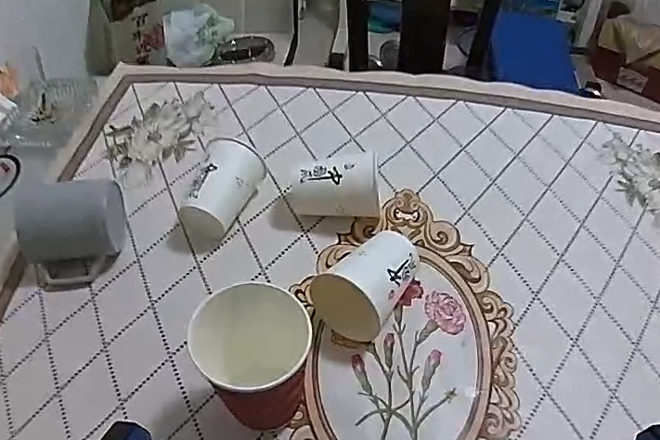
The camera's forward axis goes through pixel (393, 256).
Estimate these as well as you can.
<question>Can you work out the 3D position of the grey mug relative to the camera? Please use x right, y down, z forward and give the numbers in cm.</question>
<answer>(-31.6, -4.3, 49.7)</answer>
